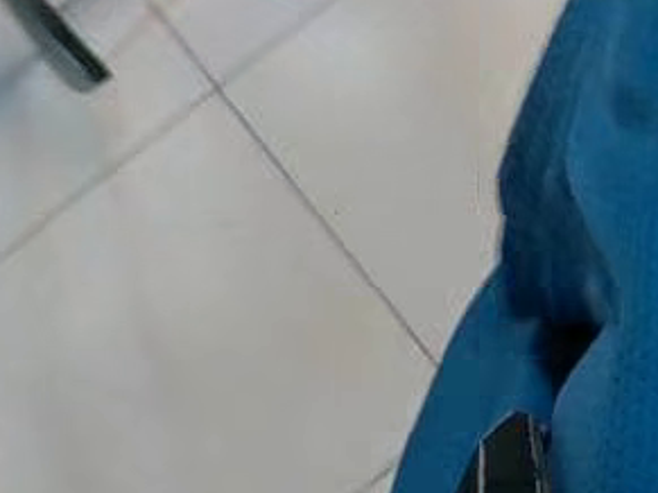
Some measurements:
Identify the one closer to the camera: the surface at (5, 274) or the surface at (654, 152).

When the surface at (5, 274) and the surface at (654, 152) are compared by distance to the camera, the closer is the surface at (654, 152).

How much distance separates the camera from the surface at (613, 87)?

Looking through the camera, the surface at (613, 87) is about 3.4 inches away.

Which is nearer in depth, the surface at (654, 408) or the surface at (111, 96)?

Looking at the surface at (654, 408) and the surface at (111, 96), what sits nearer the lens is the surface at (654, 408).

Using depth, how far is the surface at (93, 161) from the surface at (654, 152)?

The actual distance between the surface at (93, 161) and the surface at (654, 152) is close to 43.7 inches.

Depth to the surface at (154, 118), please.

Measured from the camera, the surface at (154, 118) is 45.0 inches away.

